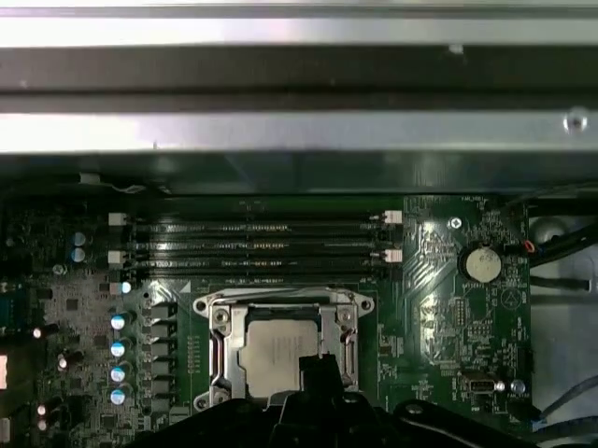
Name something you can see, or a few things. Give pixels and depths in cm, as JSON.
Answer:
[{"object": "coin battery", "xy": [482, 265], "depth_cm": 20.7}, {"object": "case wall", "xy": [299, 130], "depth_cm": 6.3}, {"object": "cpu", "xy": [265, 350], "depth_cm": 20.4}, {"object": "green motherboard", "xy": [440, 308], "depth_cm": 21.2}]

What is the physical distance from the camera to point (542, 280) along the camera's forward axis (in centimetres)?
22.7

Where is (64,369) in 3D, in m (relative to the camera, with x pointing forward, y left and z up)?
(0.208, 0.132, -0.080)

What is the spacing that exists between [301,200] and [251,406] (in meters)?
0.12

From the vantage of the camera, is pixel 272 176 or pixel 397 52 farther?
pixel 272 176

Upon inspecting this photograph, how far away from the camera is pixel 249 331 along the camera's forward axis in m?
0.20

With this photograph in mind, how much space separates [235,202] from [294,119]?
0.500 ft

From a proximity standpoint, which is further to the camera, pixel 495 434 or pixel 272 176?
pixel 272 176

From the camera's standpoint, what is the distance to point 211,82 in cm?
6.3

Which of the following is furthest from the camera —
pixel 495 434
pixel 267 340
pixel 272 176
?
pixel 267 340

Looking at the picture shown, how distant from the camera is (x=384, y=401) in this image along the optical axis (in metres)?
0.21

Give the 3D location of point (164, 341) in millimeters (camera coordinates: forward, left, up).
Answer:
(208, 75, -64)

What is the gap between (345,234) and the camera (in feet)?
0.69

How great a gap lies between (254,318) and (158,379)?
0.208 feet

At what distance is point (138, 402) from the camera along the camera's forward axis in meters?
0.21

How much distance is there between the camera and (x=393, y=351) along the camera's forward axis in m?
0.21

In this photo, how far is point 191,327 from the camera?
0.21 m

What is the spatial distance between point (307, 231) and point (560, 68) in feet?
0.51
